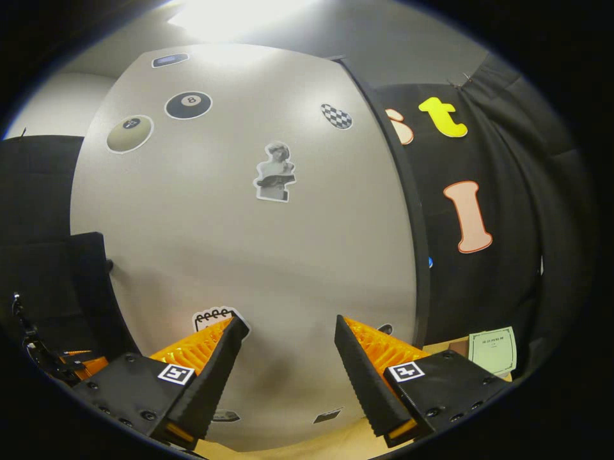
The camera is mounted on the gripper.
For this image, determine the depth of the spot at x=446, y=225. Use cm. No need to be exact. Leave out the unit.
Answer: 66
i need the depth for the spot at x=453, y=240
Use cm. No need to be exact. Leave out the unit.
Answer: 64
Which is nearer in depth, the spot at x=392, y=344 or the spot at x=412, y=158?
Answer: spot at x=392, y=344
